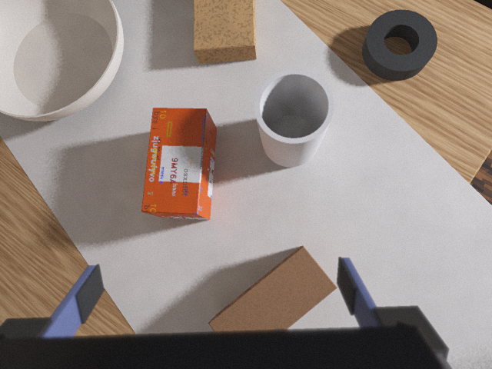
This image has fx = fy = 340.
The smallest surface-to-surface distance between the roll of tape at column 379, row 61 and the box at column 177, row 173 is 16.3 cm.
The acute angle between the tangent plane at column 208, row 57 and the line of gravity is 0°.
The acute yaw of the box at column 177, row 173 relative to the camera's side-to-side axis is 87°.
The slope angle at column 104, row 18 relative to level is 37°.
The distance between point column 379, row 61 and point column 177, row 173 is 21.6 cm.
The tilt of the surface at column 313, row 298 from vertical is 90°.
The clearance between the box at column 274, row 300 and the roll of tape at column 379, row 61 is 18.5 cm.
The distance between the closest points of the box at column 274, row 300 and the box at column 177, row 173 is 7.2 cm.
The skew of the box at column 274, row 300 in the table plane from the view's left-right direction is 38°.
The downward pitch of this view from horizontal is 78°.
